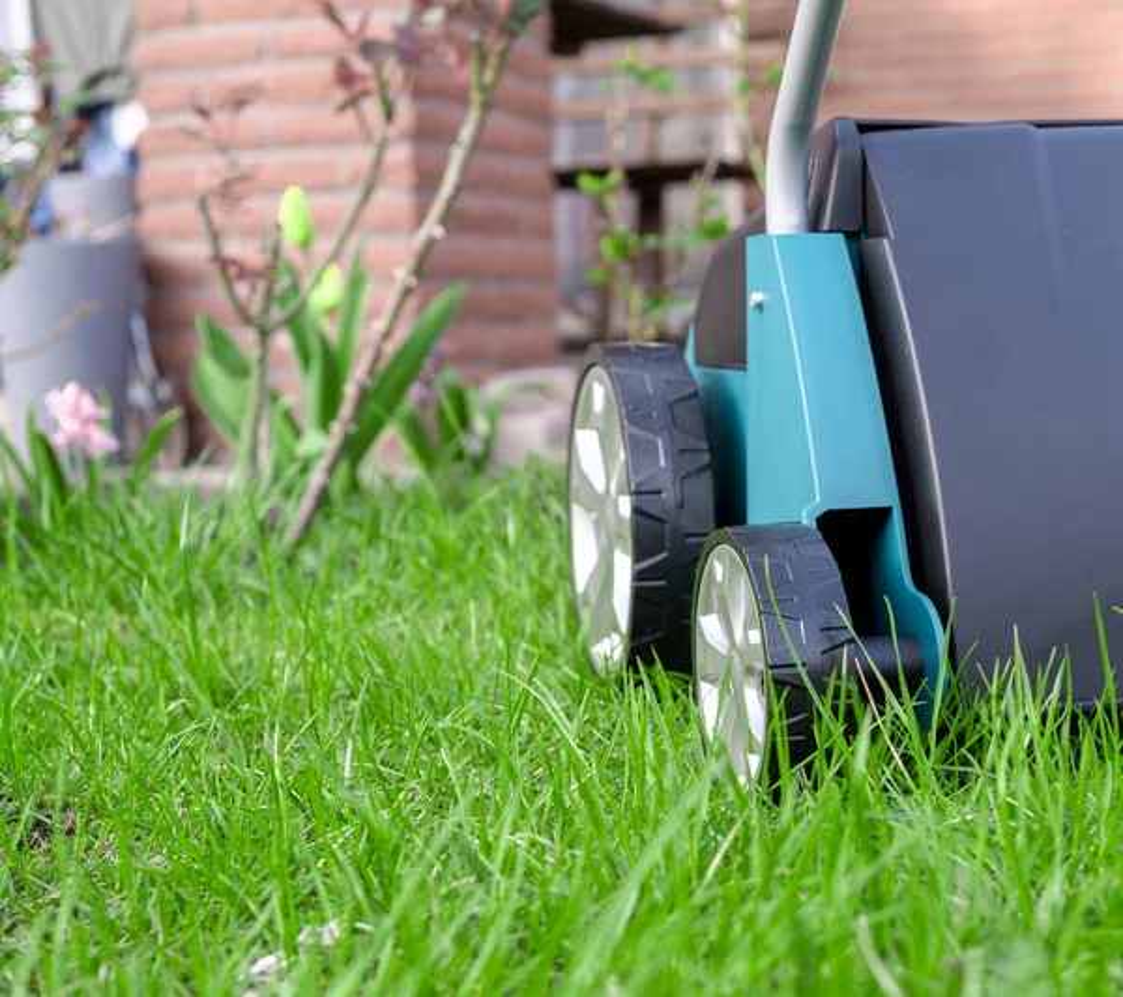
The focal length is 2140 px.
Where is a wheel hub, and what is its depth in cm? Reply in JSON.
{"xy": [599, 520], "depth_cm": 134.7}
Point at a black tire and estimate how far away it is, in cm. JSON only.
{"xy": [659, 494], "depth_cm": 124.4}
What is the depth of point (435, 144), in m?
2.157
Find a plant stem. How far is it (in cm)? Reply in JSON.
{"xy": [405, 277], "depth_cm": 161.7}
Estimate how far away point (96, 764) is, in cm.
118.9
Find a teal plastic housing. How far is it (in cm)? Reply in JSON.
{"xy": [815, 421], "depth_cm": 115.7}
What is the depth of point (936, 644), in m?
1.120
